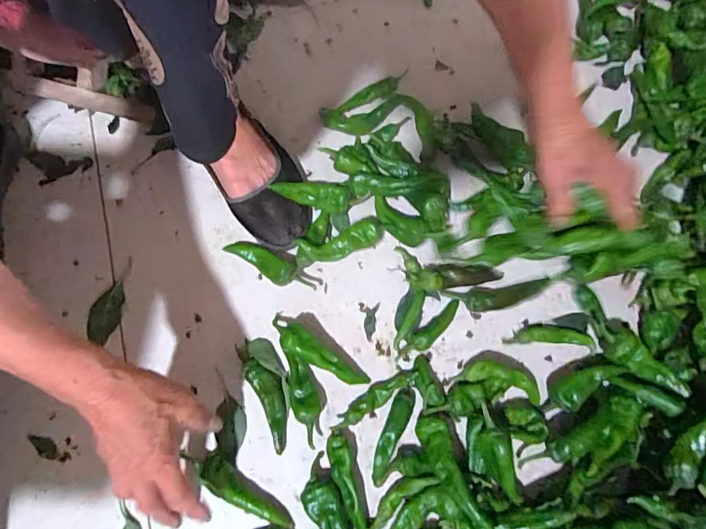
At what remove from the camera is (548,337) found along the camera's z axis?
0.472 meters

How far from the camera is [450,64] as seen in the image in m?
0.588

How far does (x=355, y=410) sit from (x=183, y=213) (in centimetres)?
29.9

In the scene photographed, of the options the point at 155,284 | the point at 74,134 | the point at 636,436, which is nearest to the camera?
the point at 636,436

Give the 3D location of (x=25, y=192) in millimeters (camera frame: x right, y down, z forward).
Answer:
(-407, -90, 551)

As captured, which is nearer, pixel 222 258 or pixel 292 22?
pixel 222 258

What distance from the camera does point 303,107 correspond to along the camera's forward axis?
57.7 centimetres

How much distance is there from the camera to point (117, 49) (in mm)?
285

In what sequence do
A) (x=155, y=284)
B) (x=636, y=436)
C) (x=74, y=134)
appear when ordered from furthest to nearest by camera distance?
1. (x=74, y=134)
2. (x=155, y=284)
3. (x=636, y=436)

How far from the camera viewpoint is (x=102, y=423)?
0.336 m

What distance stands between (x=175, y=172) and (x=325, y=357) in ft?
0.973

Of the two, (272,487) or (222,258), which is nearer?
(272,487)

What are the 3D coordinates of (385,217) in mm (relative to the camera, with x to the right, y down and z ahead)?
(36, -54, 510)

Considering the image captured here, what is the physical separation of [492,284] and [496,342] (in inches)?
2.51

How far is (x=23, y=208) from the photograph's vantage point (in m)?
0.547

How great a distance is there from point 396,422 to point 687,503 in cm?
23.8

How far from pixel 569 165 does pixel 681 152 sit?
0.220m

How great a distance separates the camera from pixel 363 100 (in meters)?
0.563

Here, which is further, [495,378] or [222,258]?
[222,258]

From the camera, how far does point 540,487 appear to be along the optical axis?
445mm

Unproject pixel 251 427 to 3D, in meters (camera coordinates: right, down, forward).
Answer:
(-0.103, 0.164, 0.465)

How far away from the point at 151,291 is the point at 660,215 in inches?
22.30

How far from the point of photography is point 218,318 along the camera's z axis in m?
0.495
